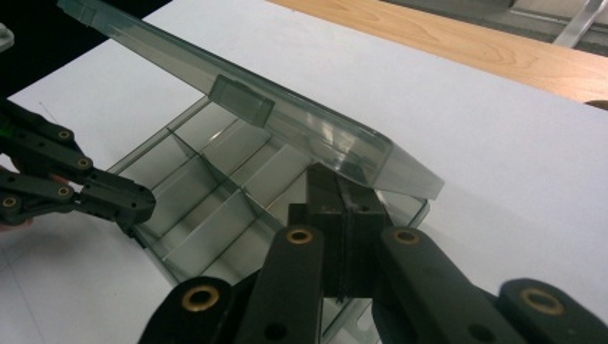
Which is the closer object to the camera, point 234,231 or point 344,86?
point 234,231

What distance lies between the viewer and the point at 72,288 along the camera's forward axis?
8.94 inches

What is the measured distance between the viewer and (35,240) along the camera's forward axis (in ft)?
0.842

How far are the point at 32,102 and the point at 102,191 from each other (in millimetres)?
298

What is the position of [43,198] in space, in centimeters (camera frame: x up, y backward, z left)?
(-1.5, -17.0, 14.3)

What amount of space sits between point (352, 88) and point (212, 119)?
0.444ft

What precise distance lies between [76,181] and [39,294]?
4.24 inches

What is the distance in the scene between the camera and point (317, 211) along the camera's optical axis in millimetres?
80

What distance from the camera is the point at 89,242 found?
24.7 centimetres

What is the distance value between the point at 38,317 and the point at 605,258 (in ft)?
1.222

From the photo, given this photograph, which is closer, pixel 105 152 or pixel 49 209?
pixel 49 209

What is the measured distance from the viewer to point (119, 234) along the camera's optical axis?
248mm

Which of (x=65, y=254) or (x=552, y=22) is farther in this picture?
(x=552, y=22)

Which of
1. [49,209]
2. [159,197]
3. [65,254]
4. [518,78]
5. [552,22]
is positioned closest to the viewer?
[49,209]

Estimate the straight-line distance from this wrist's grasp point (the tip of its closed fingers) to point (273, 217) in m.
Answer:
0.083

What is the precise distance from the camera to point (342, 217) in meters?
0.080

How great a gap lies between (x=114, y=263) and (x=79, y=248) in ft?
0.123

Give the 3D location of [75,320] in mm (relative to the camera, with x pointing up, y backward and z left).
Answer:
(-103, -213, 157)

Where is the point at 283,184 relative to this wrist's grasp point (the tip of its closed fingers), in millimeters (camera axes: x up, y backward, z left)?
(-3, -126, 24)

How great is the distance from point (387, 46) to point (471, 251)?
228 mm

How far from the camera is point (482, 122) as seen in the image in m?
0.257

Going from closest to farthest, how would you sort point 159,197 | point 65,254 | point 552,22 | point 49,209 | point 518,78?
point 49,209
point 159,197
point 65,254
point 518,78
point 552,22

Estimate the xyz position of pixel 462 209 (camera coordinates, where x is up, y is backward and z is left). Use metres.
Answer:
(-0.027, -0.216, -0.111)

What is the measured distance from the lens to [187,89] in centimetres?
34.4

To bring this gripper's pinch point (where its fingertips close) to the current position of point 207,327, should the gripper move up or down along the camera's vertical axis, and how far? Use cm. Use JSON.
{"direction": "down", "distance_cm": 1.9}

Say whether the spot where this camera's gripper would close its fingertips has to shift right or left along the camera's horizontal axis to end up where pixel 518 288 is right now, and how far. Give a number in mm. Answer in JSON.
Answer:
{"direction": "right", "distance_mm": 31}

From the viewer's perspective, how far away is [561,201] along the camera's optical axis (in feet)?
0.686
